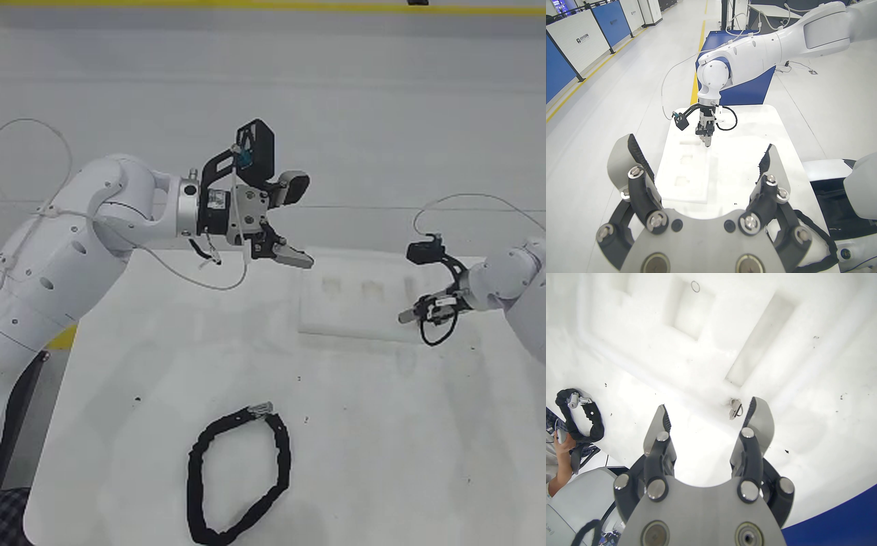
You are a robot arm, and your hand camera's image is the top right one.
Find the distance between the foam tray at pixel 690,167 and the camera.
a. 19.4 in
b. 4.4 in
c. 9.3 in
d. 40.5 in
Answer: a.
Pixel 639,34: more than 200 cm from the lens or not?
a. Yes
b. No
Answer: a.
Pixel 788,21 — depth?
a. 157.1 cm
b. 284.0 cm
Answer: a.
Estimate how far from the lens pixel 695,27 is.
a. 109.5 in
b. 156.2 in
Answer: b.
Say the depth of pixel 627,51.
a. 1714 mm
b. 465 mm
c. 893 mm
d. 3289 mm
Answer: d.
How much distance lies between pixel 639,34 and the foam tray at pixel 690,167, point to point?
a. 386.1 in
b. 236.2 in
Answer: b.
